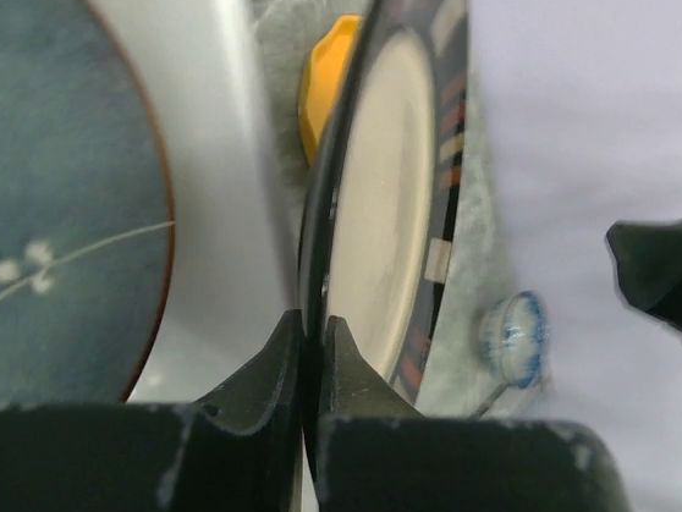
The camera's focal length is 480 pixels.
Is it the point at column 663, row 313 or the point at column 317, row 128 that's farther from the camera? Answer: the point at column 317, row 128
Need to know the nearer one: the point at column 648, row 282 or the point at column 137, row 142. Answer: the point at column 137, row 142
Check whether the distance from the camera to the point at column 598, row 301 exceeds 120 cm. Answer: no
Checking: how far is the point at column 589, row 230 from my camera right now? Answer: 63.2 cm
